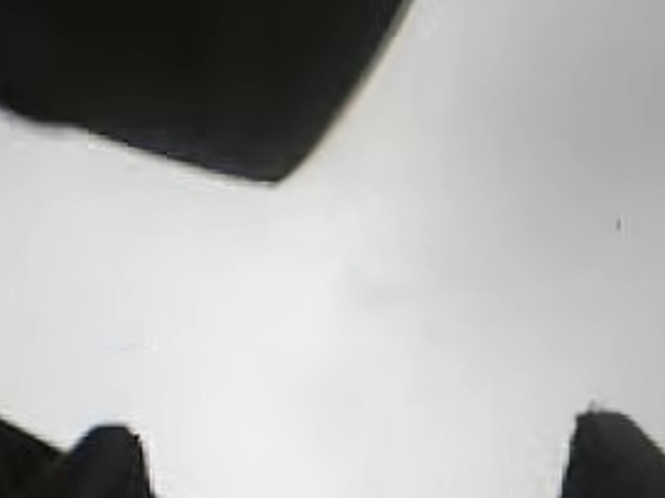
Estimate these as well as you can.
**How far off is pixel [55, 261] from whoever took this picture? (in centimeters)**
Approximately 39.2 centimeters.

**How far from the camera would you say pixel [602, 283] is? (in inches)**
Approximately 14.2 inches.

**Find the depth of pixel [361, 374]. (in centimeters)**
Approximately 37.7 centimeters.

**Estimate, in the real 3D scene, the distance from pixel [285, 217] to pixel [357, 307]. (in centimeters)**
Approximately 3.6 centimeters.

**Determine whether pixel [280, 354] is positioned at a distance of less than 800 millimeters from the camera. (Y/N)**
Y.

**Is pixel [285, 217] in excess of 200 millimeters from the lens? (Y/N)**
Y.

